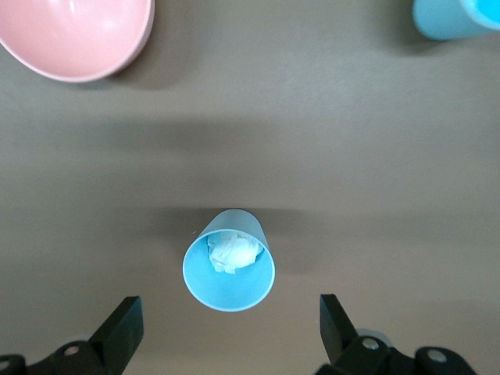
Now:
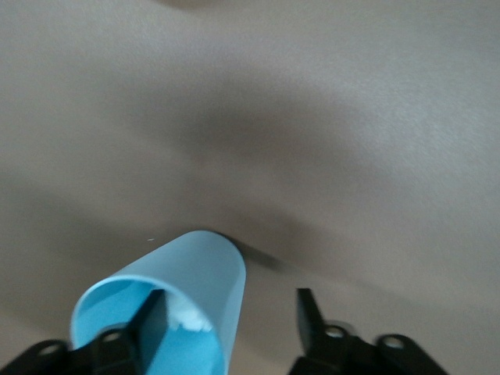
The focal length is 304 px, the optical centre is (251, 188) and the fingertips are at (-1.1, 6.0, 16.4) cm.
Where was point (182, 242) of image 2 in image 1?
[220, 216]
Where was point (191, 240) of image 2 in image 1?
[223, 214]
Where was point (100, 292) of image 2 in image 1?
[192, 251]
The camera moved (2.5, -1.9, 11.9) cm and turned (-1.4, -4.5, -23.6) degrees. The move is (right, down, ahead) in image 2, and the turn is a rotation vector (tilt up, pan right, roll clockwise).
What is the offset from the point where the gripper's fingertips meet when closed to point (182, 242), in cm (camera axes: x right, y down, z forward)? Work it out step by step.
In image 1: (220, 216)
Lens distortion: small
Without the rotation = (220, 216) rotated by (1.4, 4.5, 23.6) degrees = (236, 199)
Shift in x = 236 - 182 = 54 px
Pixels from centre = 236 - 251 = -15 px
Depth = (focal length × move right - pixels from centre × move ahead) / shift = (304 × 2.5 - (-15) × 11.9) / 54 = (760 - (-178.5)) / 54 = 938.5 / 54 = 17.4 cm
Right of the camera = (x - centre x) × depth / focal length = (182 - 251) × 17.4 / 304 = -3.9 cm
Down from the camera = (y - centre y) × depth / focal length = (242 - 188) × 17.4 / 304 = 3.1 cm
Offset = (right, down, depth) - fingertips = (-3.9, 3.1, 17.4) - (-1.1, 6.0, 16.4) = (-2.8, -2.9, 1.0) cm
If I closed now, would that point be between the fingertips? no
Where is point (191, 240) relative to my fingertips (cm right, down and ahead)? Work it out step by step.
In image 1: (223, 214)
Lens distortion: small
Without the rotation = (223, 214) rotated by (1.4, 4.5, 23.6) degrees = (240, 198)
Shift in x = 240 - 191 = 49 px
Pixels from centre = 240 - 251 = -11 px
Depth = (focal length × move right - pixels from centre × move ahead) / shift = (304 × 2.5 - (-11) × 11.9) / 49 = (760 - (-130.9)) / 49 = 890.9 / 49 = 18.2 cm
Right of the camera = (x - centre x) × depth / focal length = (191 - 251) × 18.2 / 304 = -3.6 cm
Down from the camera = (y - centre y) × depth / focal length = (240 - 188) × 18.2 / 304 = 3.1 cm
Offset = (right, down, depth) - fingertips = (-3.6, 3.1, 18.2) - (-1.1, 6.0, 16.4) = (-2.5, -2.9, 1.8) cm
If I closed now, would that point be between the fingertips? no
